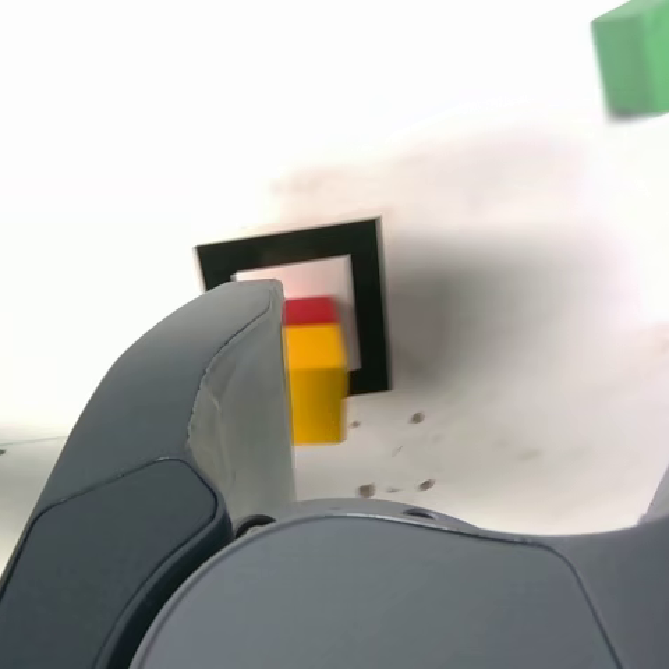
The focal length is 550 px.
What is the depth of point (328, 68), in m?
0.25
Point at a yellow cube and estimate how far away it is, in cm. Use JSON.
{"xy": [315, 347], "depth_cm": 24.6}
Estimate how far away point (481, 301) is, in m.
0.30
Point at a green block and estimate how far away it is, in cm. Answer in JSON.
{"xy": [659, 48], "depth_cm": 20.8}
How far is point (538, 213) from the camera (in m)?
0.28
